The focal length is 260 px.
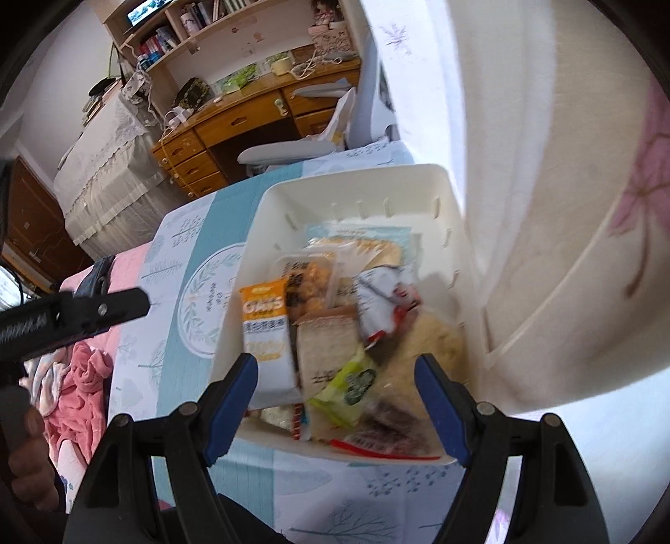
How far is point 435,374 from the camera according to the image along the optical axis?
9.4cm

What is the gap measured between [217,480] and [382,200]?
447mm

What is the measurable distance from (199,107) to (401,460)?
5.876ft

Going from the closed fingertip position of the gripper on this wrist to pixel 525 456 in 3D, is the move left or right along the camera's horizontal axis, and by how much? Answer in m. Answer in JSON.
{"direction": "right", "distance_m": 0.064}

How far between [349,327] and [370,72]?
48.5cm

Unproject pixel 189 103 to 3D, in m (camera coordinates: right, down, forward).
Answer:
(-0.884, -1.117, 1.046)

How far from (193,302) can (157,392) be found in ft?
0.566

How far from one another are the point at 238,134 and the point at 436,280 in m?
1.182

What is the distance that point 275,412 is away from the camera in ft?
0.738

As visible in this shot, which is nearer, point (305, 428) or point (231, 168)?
point (305, 428)

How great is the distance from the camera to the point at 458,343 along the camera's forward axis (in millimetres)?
209

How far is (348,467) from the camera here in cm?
22.4

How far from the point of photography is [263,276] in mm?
312

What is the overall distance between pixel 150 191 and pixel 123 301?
5.128 ft

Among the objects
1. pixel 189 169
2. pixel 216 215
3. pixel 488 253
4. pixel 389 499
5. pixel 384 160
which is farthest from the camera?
pixel 189 169

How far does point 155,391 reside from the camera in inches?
12.92

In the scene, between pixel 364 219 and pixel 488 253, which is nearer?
pixel 488 253

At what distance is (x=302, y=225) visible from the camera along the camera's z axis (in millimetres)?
390

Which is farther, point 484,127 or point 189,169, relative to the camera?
point 189,169

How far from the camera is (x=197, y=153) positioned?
3.520ft

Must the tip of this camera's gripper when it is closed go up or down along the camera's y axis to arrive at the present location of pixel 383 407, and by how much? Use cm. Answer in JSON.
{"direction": "down", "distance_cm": 5.2}

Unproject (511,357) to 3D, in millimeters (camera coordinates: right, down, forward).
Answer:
(117, 46, 138)

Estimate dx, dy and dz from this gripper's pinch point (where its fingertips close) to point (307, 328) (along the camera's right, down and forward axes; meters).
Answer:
(-0.027, 0.000, 0.102)

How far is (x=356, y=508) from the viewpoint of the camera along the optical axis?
0.647 feet

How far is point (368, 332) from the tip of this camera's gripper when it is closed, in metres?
0.098

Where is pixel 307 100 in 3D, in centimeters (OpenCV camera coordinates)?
(-12.4, -79.5, 86.5)

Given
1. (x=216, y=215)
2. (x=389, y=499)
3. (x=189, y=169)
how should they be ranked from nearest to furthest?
1. (x=389, y=499)
2. (x=216, y=215)
3. (x=189, y=169)
